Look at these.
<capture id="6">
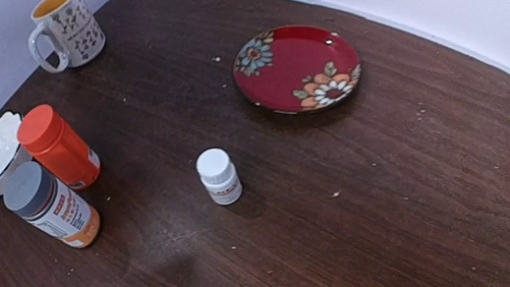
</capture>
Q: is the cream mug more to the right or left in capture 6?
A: left
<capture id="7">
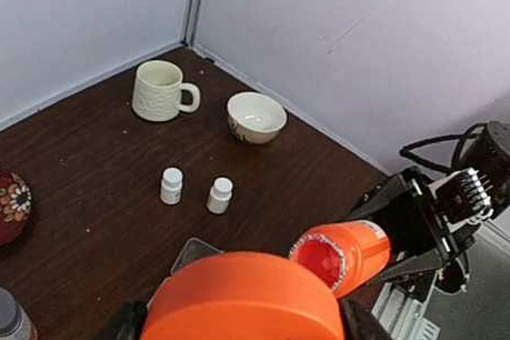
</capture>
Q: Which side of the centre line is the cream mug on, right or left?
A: left
